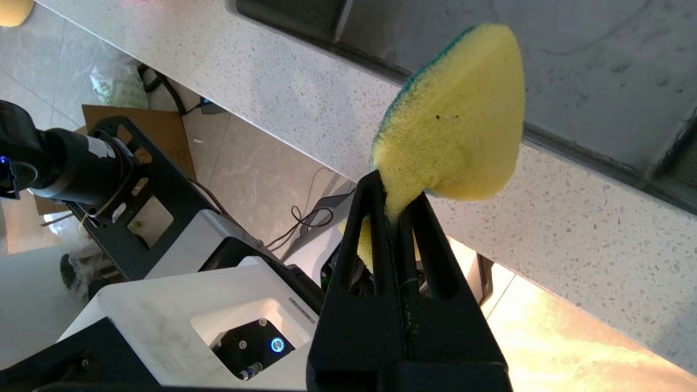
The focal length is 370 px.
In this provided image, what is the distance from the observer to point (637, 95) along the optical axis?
1.349 ft

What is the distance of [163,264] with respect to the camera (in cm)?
46.8

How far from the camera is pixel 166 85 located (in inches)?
67.49

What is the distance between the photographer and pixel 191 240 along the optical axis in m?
0.463

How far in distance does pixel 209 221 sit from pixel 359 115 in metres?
0.241

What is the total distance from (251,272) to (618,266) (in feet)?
1.099

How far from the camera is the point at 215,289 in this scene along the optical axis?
1.042 ft

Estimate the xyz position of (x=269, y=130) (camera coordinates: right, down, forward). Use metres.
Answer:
(-0.085, -0.070, 0.397)

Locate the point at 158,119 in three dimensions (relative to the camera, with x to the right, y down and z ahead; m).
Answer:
(-0.811, -0.324, 1.579)

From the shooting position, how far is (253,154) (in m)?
1.531

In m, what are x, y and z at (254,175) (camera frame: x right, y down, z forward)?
(-0.387, -0.084, 1.533)

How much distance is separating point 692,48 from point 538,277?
1.036 ft

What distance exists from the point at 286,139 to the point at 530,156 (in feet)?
0.763

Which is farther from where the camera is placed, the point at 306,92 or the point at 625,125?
the point at 625,125

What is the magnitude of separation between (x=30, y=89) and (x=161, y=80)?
3.599ft

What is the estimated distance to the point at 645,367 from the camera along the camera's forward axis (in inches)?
39.46

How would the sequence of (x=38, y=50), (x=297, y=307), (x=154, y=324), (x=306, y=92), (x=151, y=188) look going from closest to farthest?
(x=154, y=324) → (x=306, y=92) → (x=297, y=307) → (x=151, y=188) → (x=38, y=50)

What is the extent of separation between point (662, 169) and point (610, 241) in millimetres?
214

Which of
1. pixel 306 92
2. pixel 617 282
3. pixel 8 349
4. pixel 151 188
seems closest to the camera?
pixel 617 282

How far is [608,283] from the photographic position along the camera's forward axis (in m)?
0.274

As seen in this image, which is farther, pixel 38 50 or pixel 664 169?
pixel 38 50

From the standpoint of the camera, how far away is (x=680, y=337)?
259 millimetres

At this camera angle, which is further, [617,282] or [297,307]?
[297,307]
